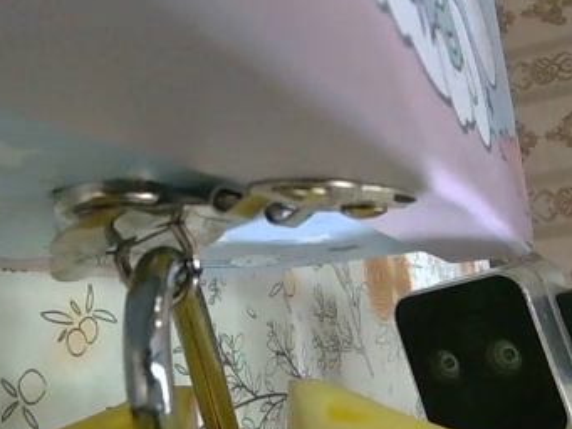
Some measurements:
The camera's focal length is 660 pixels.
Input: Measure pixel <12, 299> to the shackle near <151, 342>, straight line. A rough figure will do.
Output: The 3D distance between pixel <12, 299> and the shackle near <151, 342> comes to 6 centimetres.
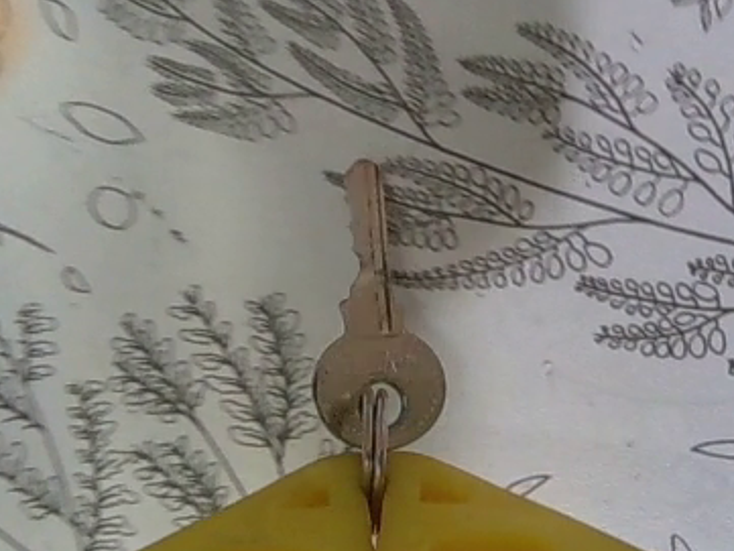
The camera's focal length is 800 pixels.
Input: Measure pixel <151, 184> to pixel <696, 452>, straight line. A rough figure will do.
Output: The 3D distance between pixel <151, 184> and pixel <696, 452> comes to 8 centimetres.
